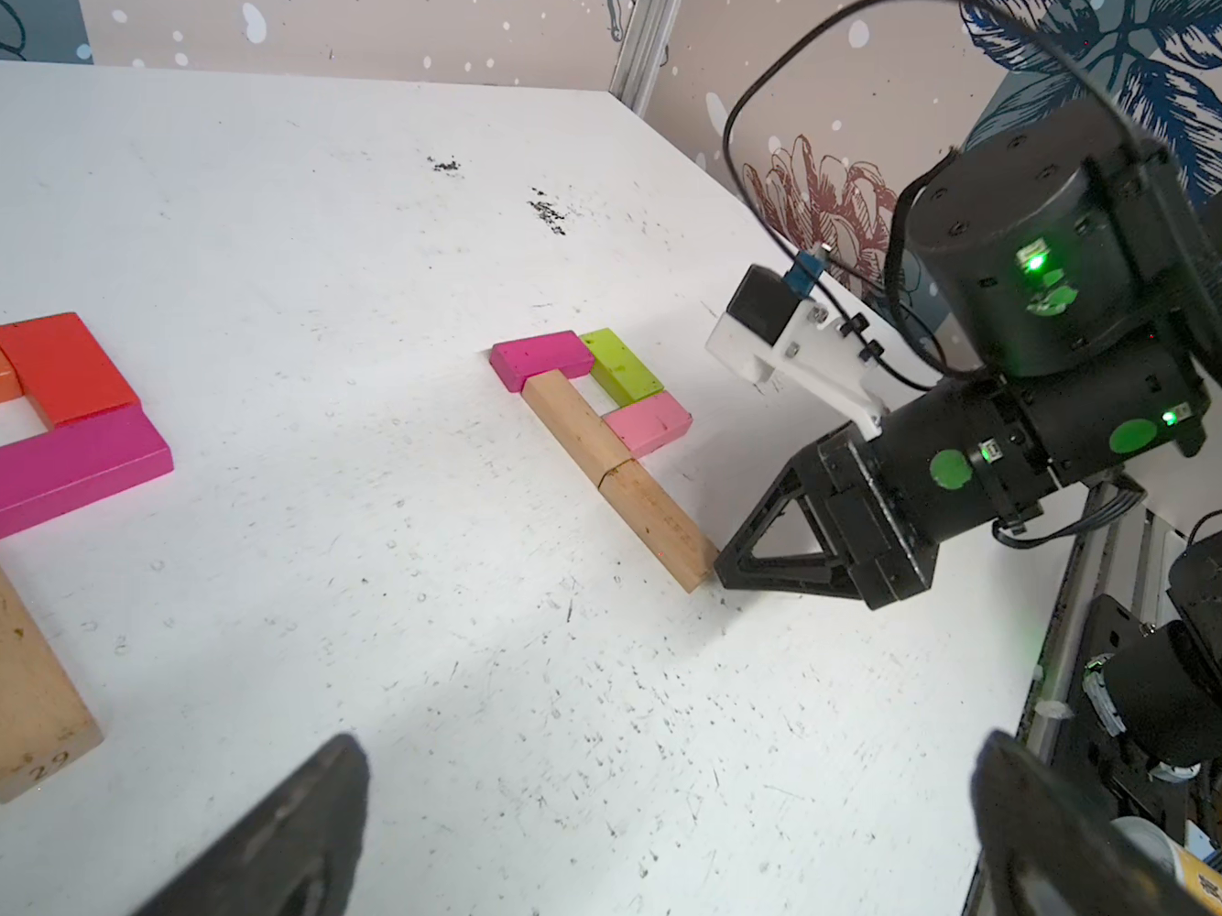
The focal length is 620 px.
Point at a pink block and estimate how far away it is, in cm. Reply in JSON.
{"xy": [31, 481], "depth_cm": 23.1}
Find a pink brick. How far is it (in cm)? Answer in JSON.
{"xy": [648, 424], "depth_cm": 38.7}
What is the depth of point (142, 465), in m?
0.254
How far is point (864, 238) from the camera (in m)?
0.710
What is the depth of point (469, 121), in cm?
60.0
